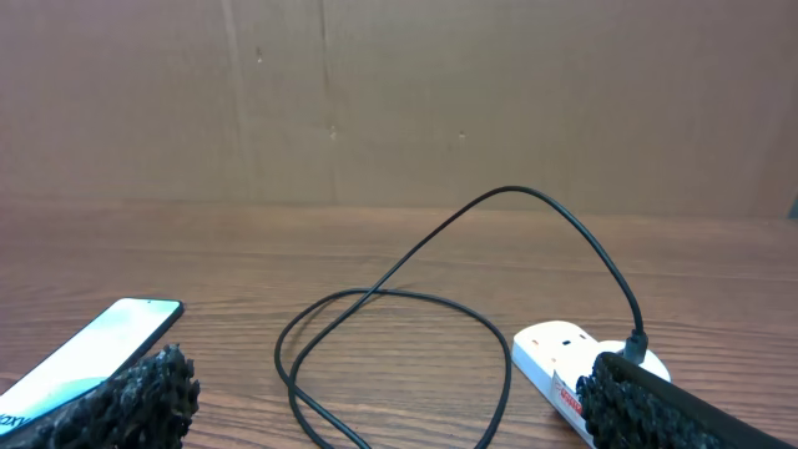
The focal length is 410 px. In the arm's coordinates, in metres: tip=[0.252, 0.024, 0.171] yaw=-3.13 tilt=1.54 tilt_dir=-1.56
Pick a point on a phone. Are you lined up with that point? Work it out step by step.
Phone: pixel (126, 329)
Spot straight below the gripper: below the picture
Gap right in the picture ≈ -0.257 m
Gap up in the picture ≈ 0.222 m
Picture right, in the arm's axes = (cos(yaw), sin(yaw)) = (cos(-3.13), sin(-3.13)) = (-1.000, -0.012)
Picture up, in the arm's axes = (-sin(yaw), cos(yaw)) = (0.012, -1.000)
Move = gap right · picture right + gap up · picture up = -0.257 · (-1.000, -0.012) + 0.222 · (0.012, -1.000) = (0.260, -0.219) m
New position = tip + move = (0.252, 0.024) + (0.260, -0.219) = (0.512, -0.195) m
Distance to move = √(0.260² + (-0.219)²) = 0.340 m
Lined up (within 0.02 m)? 0.340 ≥ 0.02, so no
